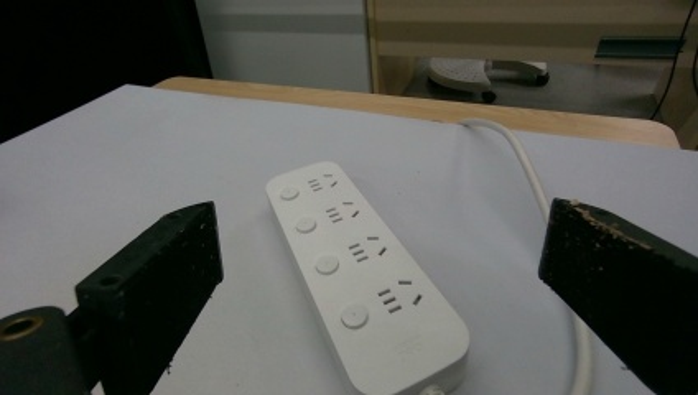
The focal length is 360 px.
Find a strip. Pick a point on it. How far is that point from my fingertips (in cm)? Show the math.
Where the fingertips would meet: pixel (376, 224), depth ≈ 11.2 cm
Strip: pixel (362, 272), depth ≈ 22.0 cm
Ahead = object depth − fingertip depth = 22.0 − 11.2 = 10.8 cm
Right of the fingertips ≈ 0.0 cm
Down from the fingertips ≈ 3.7 cm
Straight-line distance = √(ahead² + right² + down²) = √(10.8² + 0.0² + 3.7²) = 11.4 cm
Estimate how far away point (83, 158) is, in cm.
44.4
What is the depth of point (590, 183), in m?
0.307
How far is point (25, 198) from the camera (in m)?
0.390
